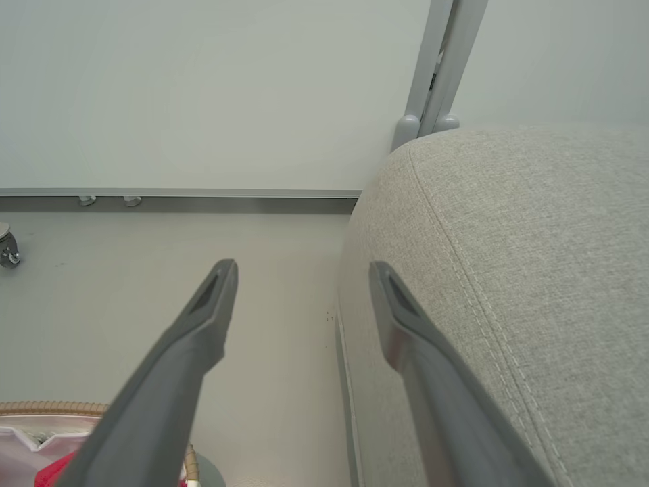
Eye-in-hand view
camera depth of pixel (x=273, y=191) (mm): 636
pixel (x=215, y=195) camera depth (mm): 633
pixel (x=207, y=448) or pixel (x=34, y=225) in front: pixel (x=207, y=448)
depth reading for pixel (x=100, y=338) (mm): 456
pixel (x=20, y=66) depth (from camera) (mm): 436
